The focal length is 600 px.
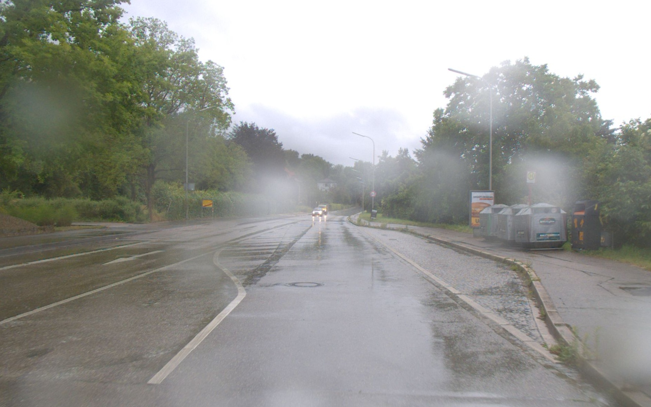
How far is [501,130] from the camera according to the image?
4301 centimetres

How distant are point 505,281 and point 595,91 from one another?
118 feet

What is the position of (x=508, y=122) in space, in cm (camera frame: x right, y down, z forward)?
(1296, -550, 4202)

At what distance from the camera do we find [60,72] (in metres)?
22.3

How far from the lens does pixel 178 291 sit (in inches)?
429

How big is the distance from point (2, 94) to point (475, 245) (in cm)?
2184

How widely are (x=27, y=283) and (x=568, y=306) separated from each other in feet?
31.7

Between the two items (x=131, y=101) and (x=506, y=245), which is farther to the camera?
(x=131, y=101)

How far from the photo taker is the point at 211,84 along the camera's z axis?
69008mm

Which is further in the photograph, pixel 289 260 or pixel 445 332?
pixel 289 260

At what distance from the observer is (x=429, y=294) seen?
10938 mm

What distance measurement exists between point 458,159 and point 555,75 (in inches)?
385

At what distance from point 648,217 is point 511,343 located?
13265 mm

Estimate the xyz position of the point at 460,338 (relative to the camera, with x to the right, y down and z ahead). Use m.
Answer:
(1.65, 1.57, 7.21)

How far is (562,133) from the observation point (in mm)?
33045

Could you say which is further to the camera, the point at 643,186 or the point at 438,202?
the point at 438,202

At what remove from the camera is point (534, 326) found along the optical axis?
807 centimetres

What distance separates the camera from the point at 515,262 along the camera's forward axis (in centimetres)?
1744

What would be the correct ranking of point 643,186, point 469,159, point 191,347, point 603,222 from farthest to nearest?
point 469,159 > point 603,222 > point 643,186 > point 191,347

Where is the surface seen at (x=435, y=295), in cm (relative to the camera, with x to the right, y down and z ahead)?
(196, 157, 1059)

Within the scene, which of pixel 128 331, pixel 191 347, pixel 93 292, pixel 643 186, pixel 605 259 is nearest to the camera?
pixel 191 347

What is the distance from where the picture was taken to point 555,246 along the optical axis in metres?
21.5

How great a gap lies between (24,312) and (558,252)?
54.9 ft
